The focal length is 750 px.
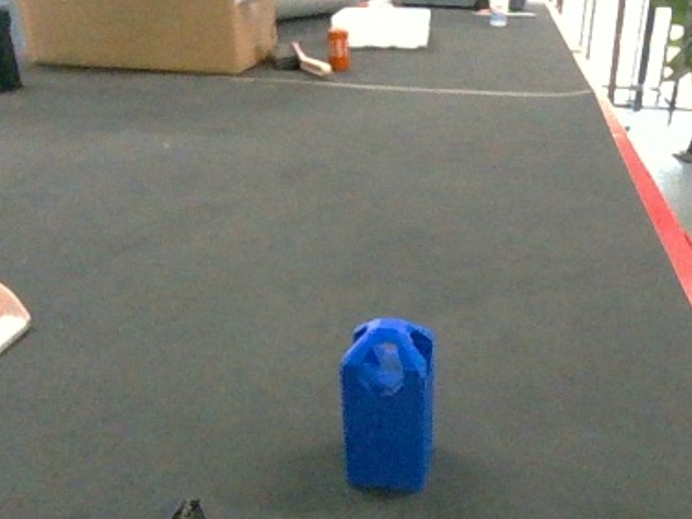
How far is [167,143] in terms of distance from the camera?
3.709 feet

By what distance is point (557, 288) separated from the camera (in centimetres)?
66.6

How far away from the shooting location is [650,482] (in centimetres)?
40.6

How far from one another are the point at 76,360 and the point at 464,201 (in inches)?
19.35

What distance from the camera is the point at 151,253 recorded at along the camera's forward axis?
2.497ft

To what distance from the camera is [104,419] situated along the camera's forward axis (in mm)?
493

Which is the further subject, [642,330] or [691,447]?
[642,330]

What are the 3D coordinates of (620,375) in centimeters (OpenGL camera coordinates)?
(20.1, -8.4, -52.1)

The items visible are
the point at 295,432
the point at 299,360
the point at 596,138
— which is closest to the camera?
the point at 295,432

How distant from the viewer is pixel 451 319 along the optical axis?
61.1 cm

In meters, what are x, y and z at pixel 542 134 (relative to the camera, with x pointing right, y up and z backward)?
(0.310, 0.197, -1.168)

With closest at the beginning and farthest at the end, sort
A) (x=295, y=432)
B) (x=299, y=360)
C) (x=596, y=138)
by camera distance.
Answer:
(x=295, y=432)
(x=299, y=360)
(x=596, y=138)

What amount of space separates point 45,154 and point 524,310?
0.74 metres

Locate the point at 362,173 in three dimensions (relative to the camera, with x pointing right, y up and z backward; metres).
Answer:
(0.024, 0.111, -0.996)

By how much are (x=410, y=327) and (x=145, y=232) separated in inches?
19.05

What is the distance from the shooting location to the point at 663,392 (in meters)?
0.50

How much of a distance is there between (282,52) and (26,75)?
509 millimetres

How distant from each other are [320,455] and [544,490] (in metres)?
0.14

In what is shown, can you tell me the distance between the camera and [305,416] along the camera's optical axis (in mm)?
485

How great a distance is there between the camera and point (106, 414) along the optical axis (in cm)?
50.0

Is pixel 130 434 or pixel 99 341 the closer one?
pixel 130 434

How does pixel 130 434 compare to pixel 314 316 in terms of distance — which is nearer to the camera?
pixel 130 434

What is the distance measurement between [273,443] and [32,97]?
1143 mm
